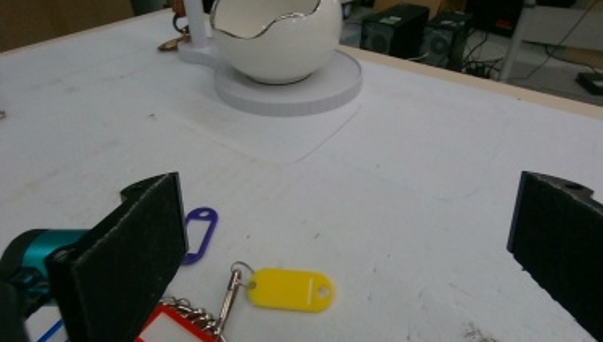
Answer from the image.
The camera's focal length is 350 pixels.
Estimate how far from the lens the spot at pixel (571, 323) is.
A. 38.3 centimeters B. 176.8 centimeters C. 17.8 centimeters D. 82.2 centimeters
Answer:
C.
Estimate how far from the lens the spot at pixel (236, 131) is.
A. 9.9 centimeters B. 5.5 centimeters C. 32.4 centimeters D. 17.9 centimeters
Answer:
C.
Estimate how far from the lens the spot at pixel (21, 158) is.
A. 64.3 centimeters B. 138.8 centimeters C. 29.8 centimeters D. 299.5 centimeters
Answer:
C.
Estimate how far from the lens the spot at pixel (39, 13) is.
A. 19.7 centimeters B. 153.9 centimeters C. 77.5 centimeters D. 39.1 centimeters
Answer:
B.
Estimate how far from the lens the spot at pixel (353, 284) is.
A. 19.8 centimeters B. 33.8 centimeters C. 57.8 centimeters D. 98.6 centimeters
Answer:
A.
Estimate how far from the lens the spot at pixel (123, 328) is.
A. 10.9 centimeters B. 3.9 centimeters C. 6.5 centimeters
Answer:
C.
